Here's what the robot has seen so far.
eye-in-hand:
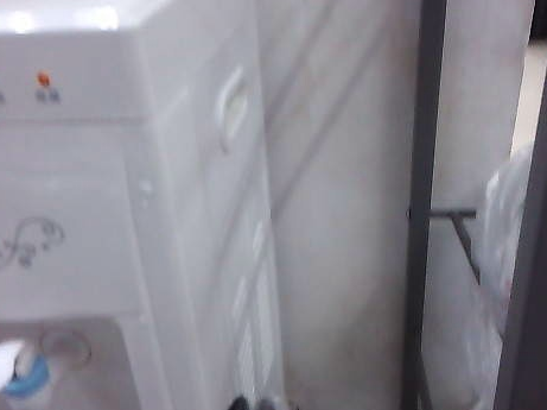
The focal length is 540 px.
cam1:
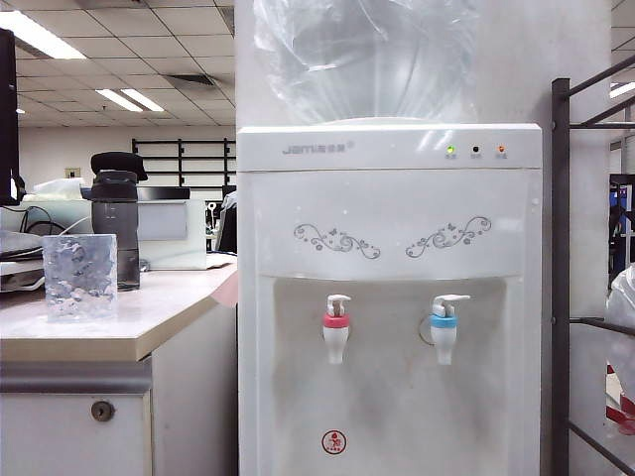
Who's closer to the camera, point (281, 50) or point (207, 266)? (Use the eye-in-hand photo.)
Point (207, 266).

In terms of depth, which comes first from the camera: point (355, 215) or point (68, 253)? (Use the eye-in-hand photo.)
Point (68, 253).

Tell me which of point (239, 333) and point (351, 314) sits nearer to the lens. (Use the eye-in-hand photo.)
Point (239, 333).

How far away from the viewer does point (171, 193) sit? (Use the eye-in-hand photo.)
25.9 centimetres.

